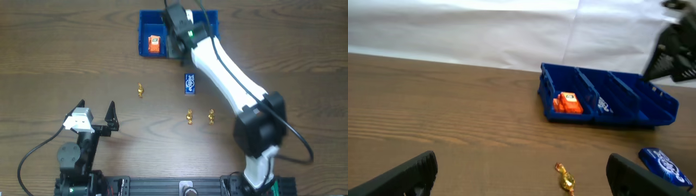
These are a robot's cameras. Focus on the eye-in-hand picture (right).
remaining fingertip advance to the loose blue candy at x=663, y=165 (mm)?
160 millimetres.
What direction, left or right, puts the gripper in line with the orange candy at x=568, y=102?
Right.
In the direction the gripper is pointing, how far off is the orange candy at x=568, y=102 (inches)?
11.2 inches.
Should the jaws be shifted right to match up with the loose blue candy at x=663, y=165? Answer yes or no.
Yes.
